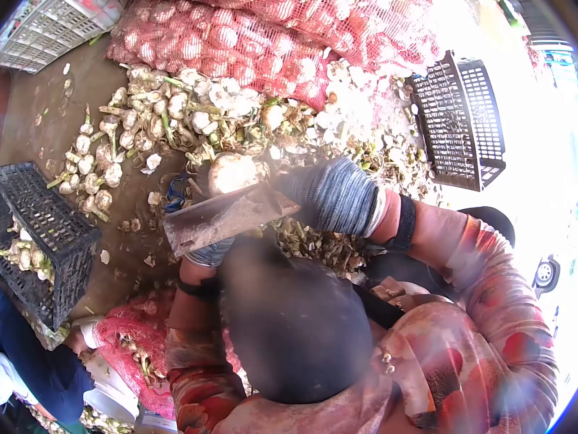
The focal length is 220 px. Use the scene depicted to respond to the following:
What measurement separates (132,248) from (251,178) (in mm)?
463

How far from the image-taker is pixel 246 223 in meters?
0.245

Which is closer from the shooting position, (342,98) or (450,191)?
(342,98)

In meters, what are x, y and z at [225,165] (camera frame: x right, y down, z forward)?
(-0.077, -0.064, 0.261)

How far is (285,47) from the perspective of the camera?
0.337 metres

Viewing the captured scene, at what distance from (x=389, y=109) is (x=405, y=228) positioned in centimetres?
52.2

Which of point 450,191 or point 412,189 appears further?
point 450,191

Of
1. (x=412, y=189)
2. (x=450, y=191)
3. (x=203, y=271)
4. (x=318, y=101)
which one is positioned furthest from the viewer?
(x=450, y=191)

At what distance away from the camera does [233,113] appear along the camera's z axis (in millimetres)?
410

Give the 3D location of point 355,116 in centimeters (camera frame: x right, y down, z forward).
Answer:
(17.1, -25.7, 51.0)

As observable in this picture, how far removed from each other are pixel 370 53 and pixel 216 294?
1.557ft

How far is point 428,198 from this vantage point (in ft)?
2.210

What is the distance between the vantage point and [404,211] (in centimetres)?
23.9

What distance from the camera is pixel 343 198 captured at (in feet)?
0.792

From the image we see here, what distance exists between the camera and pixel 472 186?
1.639ft

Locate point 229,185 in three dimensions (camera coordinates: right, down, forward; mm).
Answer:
(-72, -39, 260)

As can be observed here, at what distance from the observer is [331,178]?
0.240 metres

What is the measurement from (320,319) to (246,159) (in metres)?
0.205

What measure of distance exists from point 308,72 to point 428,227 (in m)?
0.360

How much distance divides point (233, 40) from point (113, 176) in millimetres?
407

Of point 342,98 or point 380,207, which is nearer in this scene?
point 380,207

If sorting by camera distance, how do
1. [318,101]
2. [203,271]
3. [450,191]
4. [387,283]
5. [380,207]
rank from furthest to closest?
[450,191]
[318,101]
[387,283]
[203,271]
[380,207]

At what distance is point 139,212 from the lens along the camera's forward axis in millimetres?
485
